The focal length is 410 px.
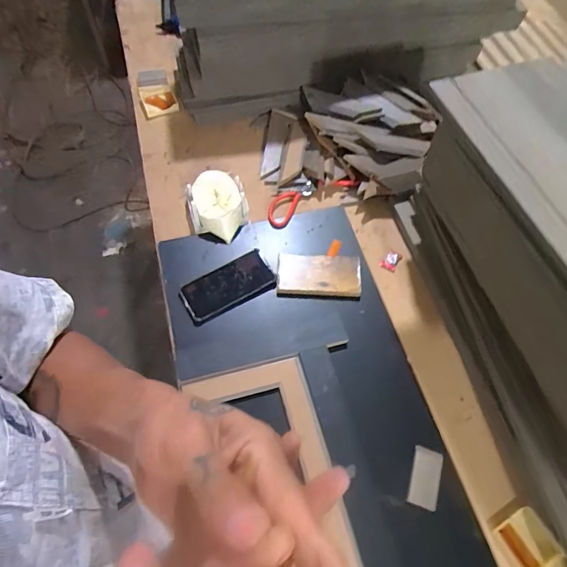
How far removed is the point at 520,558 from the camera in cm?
56.3

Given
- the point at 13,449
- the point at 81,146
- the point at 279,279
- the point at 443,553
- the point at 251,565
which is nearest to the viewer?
the point at 251,565

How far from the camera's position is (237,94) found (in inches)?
33.89

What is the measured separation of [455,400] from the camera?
0.66m

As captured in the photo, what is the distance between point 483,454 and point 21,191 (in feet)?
6.51

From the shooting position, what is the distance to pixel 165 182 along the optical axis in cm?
82.4

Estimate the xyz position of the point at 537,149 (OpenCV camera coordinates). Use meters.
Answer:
(0.310, -0.164, 0.494)

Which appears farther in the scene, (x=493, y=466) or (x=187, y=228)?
(x=187, y=228)

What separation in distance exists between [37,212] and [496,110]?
5.915 ft

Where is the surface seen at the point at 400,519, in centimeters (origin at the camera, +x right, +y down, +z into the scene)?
(17.1, 34.5, 59.3)

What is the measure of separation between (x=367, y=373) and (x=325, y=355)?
7.7 centimetres

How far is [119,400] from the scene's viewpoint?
0.947ft

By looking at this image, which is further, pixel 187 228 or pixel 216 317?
pixel 187 228

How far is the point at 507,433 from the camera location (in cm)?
61.6

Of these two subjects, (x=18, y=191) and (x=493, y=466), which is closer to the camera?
(x=493, y=466)

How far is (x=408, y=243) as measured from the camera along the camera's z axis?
78.8cm

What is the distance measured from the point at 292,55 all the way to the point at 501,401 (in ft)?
2.53

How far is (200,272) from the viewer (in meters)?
0.74

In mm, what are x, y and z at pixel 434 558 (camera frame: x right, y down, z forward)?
(214, 391, 576)

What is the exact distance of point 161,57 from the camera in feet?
3.31

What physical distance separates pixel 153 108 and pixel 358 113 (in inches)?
17.67

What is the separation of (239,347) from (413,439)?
0.31 meters

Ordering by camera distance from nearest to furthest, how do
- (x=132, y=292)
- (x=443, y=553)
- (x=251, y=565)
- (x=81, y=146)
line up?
(x=251, y=565) → (x=443, y=553) → (x=132, y=292) → (x=81, y=146)
